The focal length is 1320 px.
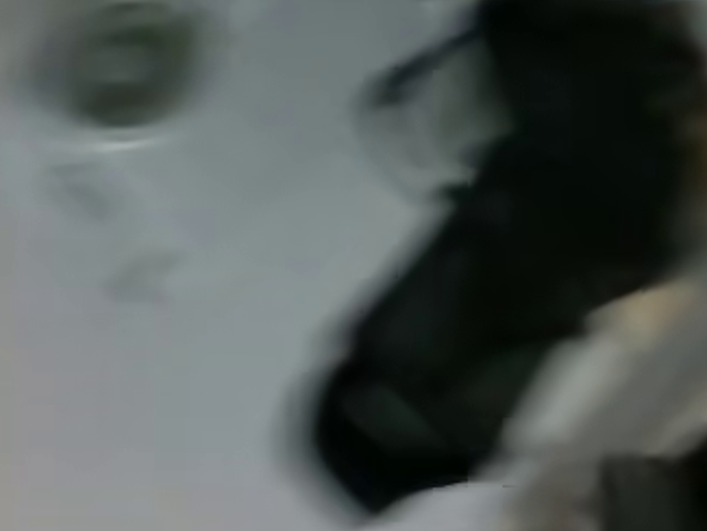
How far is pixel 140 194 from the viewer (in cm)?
303.9

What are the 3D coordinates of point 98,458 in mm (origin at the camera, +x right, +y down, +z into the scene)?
(-569, 430, 3050)

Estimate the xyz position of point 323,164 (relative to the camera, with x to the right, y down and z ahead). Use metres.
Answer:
(-0.070, -0.233, 3.039)

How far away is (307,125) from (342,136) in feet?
0.274

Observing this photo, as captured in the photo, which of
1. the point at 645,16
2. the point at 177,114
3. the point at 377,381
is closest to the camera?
the point at 645,16

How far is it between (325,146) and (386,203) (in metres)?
0.192

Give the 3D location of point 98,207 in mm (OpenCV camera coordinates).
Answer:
(-580, -133, 3058)

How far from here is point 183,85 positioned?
296.6 cm

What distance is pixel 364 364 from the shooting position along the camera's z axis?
6.566 ft

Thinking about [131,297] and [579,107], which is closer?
[579,107]

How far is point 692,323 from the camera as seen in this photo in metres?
1.128

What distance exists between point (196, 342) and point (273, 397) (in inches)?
8.44

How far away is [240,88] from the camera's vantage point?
118.69 inches

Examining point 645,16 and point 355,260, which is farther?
point 355,260

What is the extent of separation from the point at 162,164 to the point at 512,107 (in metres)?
1.422

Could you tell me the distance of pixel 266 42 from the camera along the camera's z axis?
9.863ft

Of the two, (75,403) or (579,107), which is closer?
(579,107)

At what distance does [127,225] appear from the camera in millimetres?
3054

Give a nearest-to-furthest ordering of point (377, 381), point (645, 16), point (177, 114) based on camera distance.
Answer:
1. point (645, 16)
2. point (377, 381)
3. point (177, 114)

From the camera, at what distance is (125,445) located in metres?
3.055

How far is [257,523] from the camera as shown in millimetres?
3090

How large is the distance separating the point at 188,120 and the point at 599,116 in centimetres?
147.9

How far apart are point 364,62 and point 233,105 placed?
1.030 ft
